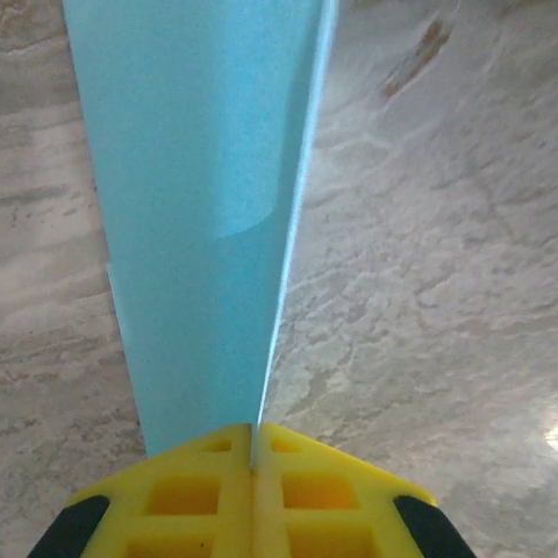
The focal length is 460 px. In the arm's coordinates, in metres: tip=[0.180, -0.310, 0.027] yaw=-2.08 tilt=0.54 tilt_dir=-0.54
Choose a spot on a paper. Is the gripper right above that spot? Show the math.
Paper: at (202, 174)
Where the gripper would land: (248, 437)
Gap right in the image ≈ -0.010 m
Gap up in the image ≈ 0.061 m
Image right, in the arm's axes = (cos(yaw), sin(yaw)) = (cos(-2.08), sin(-2.08)) = (-0.487, -0.873)
Image up, in the arm's axes = (-sin(yaw), cos(yaw)) = (0.873, -0.487)
Move = gap right × image right + gap up × image up = -0.010 × (-0.487, -0.873) + 0.061 × (0.873, -0.487) = (0.058, -0.021) m
Goal = tip + move = (0.180, -0.310) + (0.058, -0.021) = (0.238, -0.331) m
Length of the move = √(0.058² + (-0.021)²) = 0.062 m
Lined up (within 0.02 m)? 0.062 ≥ 0.02, so no
